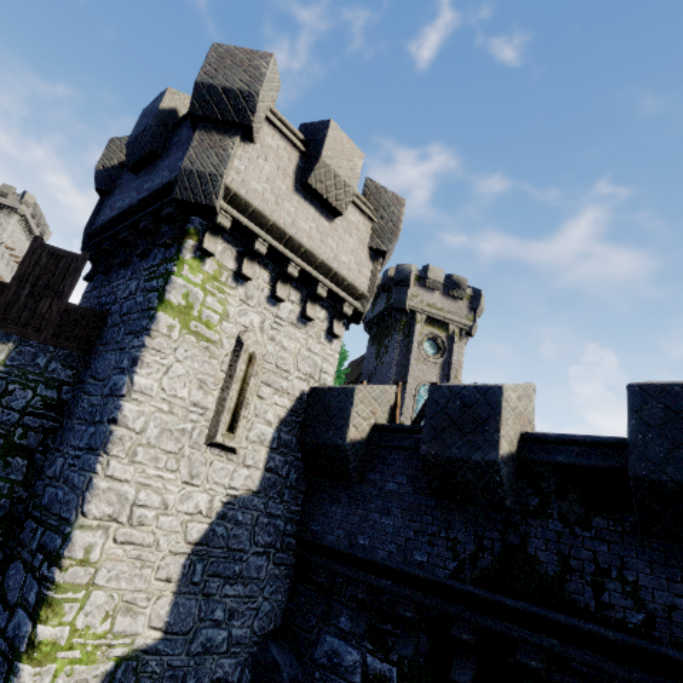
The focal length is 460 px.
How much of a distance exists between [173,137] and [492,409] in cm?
892

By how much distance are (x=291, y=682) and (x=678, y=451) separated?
7.70 meters

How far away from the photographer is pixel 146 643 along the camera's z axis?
24.0ft

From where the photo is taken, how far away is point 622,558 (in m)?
6.58

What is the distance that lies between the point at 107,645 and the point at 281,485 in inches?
158

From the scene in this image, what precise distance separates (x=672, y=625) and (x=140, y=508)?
7.42 meters

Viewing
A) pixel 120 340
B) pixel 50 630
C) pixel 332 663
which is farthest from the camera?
pixel 332 663

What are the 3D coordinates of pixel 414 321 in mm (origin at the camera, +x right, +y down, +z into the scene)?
(5422, -1646, 35643)

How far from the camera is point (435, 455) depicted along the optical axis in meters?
7.95

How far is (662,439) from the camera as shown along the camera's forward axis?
6.18 m

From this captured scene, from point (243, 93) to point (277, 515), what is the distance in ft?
28.3

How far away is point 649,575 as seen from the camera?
20.9ft

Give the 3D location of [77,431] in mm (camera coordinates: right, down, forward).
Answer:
(-4783, 1609, 7916)

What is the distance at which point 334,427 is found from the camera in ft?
31.3

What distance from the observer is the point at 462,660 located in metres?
7.55

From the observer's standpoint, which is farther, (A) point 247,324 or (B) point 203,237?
(A) point 247,324

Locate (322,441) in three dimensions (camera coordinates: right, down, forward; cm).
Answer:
(-42, 204, 957)

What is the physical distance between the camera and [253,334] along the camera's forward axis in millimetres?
9367

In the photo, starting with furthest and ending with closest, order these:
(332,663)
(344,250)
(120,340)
1. (344,250)
2. (332,663)
3. (120,340)

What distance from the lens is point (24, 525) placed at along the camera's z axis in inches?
304

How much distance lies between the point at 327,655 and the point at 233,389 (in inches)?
212

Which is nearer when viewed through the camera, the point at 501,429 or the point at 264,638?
the point at 501,429

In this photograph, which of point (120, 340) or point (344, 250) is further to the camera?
point (344, 250)
